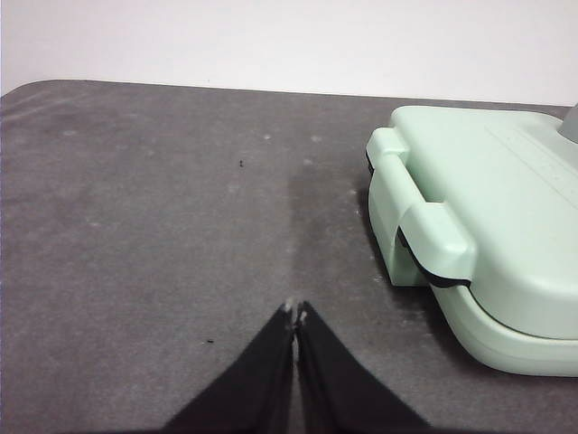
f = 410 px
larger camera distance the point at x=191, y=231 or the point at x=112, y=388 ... the point at x=191, y=231
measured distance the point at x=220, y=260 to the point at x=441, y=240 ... 16.6 centimetres
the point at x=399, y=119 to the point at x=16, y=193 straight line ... 35.0 centimetres
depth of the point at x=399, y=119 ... 35.9 centimetres
